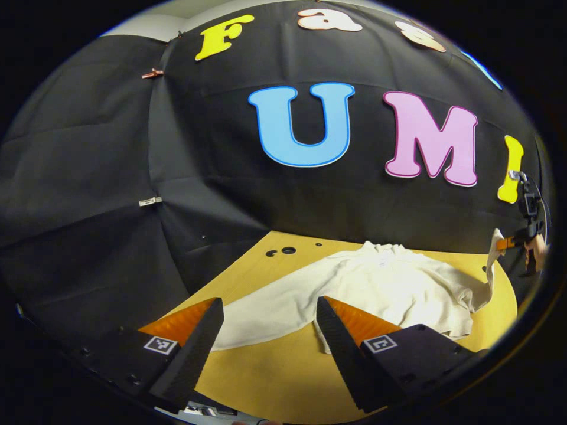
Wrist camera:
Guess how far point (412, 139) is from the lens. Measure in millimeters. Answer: around 419 millimeters
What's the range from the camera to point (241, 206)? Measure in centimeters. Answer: around 77.7 centimeters
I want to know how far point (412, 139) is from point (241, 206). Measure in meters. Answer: around 0.695 meters
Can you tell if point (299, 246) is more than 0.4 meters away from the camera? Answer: yes
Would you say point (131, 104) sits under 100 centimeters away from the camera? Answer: yes
